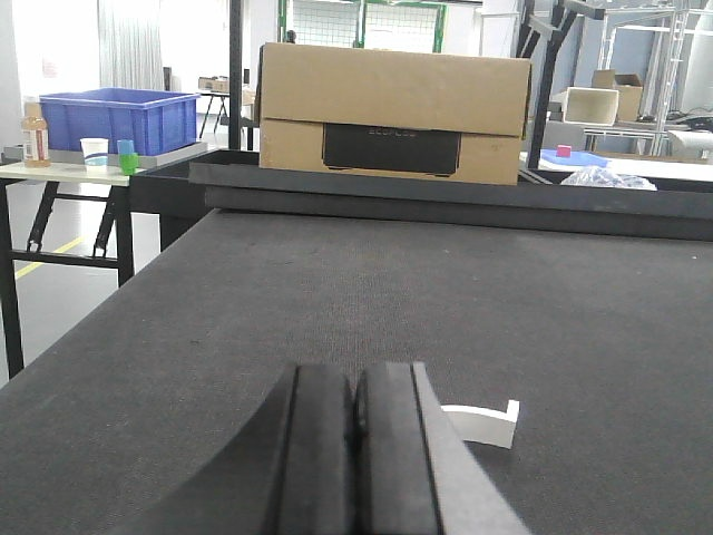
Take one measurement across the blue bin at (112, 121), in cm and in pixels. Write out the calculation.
Physical size ≈ 45.9 cm
Edges: (44, 118), (195, 125)
Size in pixels = √((195 − 44)² + (125 − 118)²) = 151 px
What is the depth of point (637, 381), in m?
0.481
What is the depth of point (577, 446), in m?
0.389
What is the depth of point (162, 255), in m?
0.741
